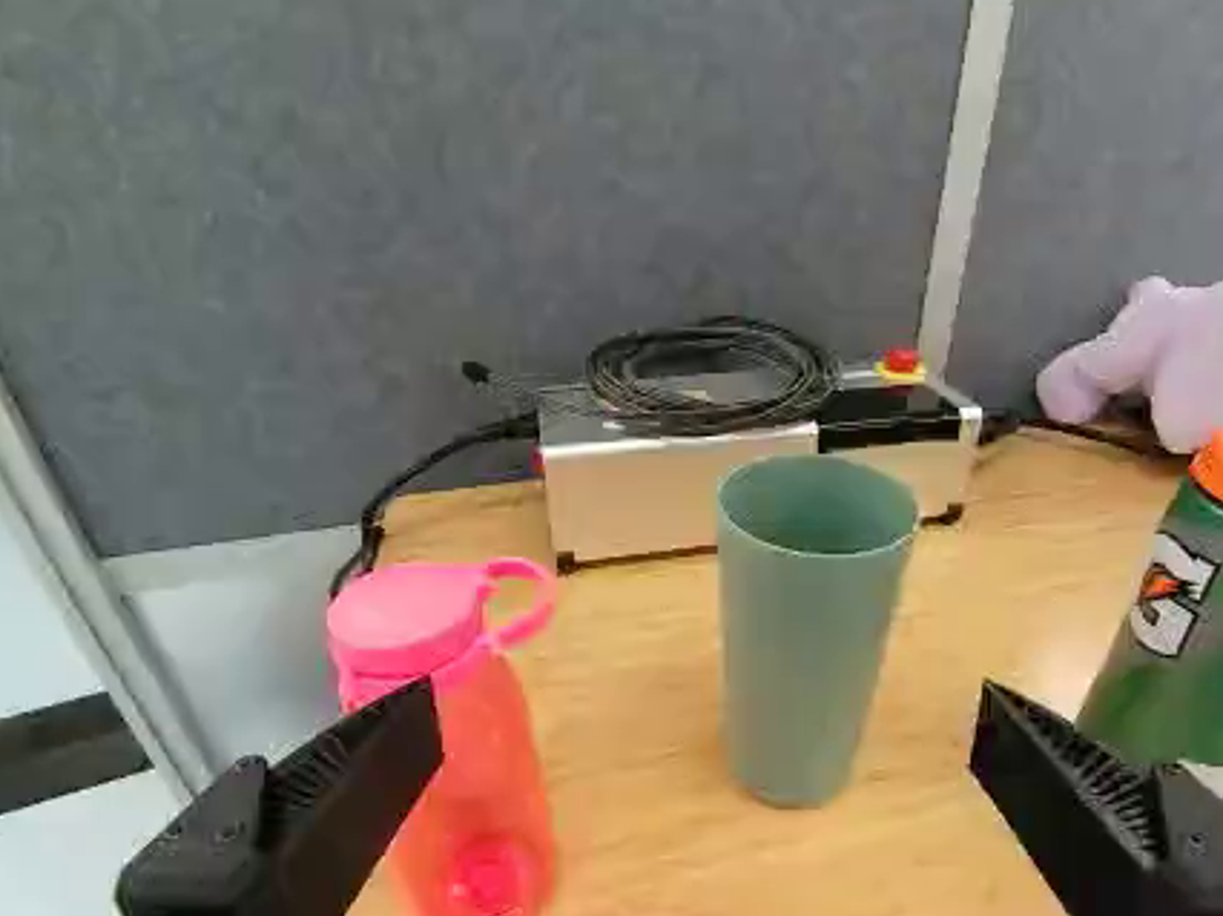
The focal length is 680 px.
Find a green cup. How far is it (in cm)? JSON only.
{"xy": [813, 532], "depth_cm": 35.5}
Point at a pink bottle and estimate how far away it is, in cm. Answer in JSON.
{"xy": [469, 857], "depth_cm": 27.3}
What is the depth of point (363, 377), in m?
0.621
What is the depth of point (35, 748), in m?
1.270
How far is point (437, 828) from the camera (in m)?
0.261
